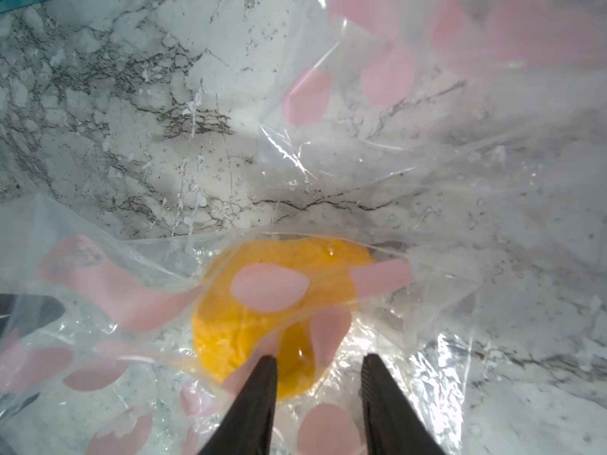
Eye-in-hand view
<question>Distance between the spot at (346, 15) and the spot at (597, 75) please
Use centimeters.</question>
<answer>about 11.6 centimeters</answer>
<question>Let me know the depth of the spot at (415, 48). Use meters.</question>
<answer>about 0.126 meters</answer>
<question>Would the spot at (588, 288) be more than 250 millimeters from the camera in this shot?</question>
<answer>no</answer>
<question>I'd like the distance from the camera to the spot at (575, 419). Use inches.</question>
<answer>about 4.3 inches</answer>
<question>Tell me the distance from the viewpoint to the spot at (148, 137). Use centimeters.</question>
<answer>about 19.8 centimeters</answer>
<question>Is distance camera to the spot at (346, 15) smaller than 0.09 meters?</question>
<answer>no</answer>
